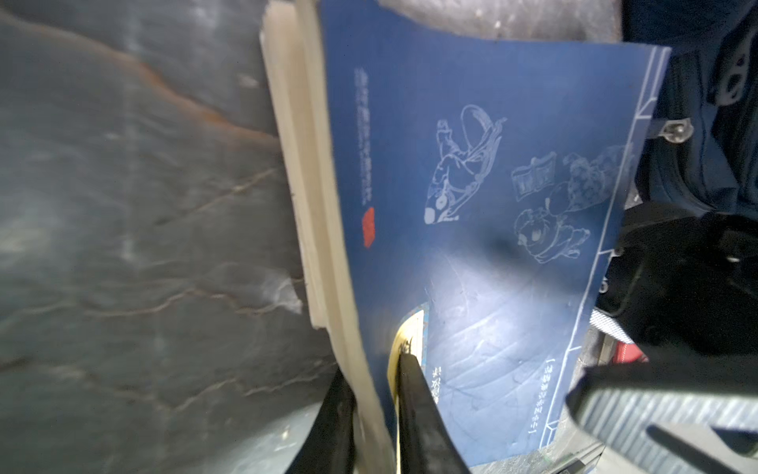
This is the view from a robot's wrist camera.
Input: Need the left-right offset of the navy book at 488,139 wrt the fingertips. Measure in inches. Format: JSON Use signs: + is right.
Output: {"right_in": 1.4}
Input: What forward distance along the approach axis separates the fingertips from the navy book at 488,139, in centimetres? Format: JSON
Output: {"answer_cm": 2.9}
